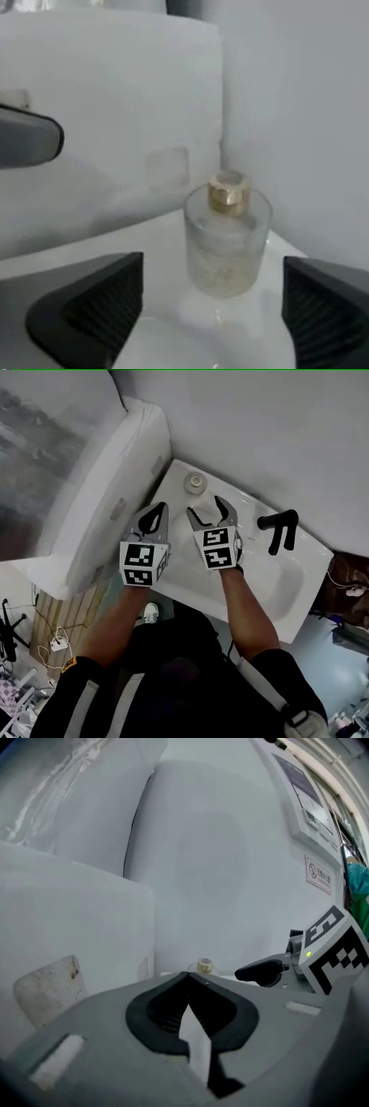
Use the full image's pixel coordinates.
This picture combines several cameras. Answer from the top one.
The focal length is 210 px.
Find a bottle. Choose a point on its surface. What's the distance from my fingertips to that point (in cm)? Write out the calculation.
Where the fingertips would meet: at (197, 254), depth ≈ 10.7 cm
Bottle: at (226, 243), depth ≈ 13.6 cm
Ahead = object depth − fingertip depth = 13.6 − 10.7 = 2.9 cm
Right of the fingertips ≈ 1.7 cm
Down from the fingertips ≈ 0.6 cm
Distance = √(ahead² + right² + down²) = √(2.9² + 1.7² + 0.6²) = 3.4 cm
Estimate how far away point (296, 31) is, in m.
0.17
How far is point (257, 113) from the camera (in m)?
0.24
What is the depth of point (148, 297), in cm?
15.1
